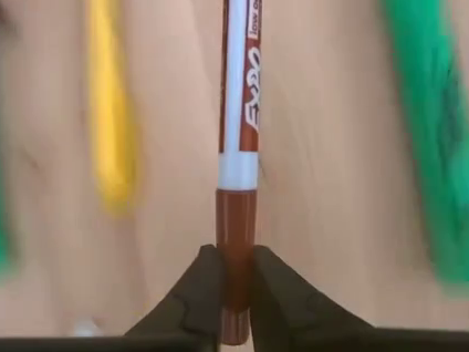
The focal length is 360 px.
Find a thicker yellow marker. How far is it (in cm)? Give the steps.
Position in the image: (113, 117)
Endpoints: (90, 107), (129, 105)
Apparent size = sqrt((129 - 90)^2 + (107 - 105)^2) = 39 px
True size: about 1.6 cm
Distance from the camera = focal length * true size / apparent size = 360 * 1.6 / 39 = 14.8 cm
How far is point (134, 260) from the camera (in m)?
0.16
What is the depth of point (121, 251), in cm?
16.2
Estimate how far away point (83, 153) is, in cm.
16.4
